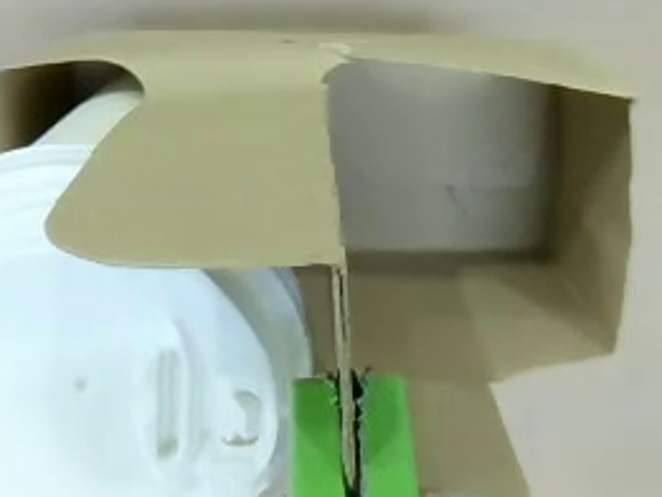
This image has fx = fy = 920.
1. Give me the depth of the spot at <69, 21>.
Approximately 41 cm.
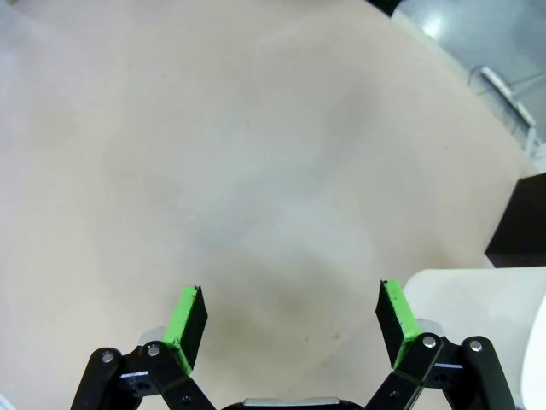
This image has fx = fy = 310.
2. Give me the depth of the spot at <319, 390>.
Approximately 24 cm.
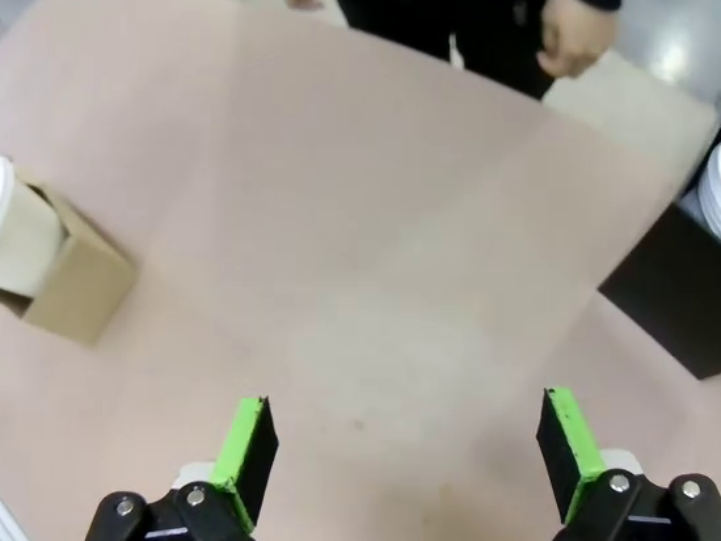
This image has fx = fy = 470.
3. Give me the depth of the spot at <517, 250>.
Approximately 34 cm.
